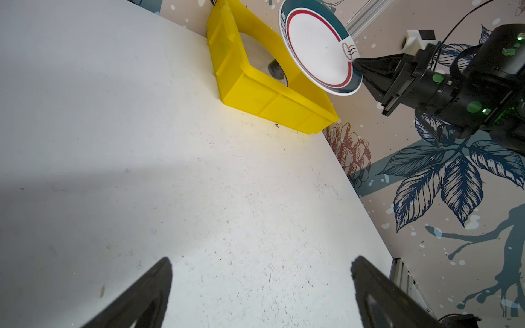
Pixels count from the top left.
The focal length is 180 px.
- So in this frame, is the plate at 320,44 off to the right or the left of the gripper?
= right
- Say left or right: where is the gripper relative to the yellow plastic bin at 298,106 in the picture?
= left
- In the image, should the yellow plastic bin at 298,106 move up or down to reach the plate at 320,44?
= up
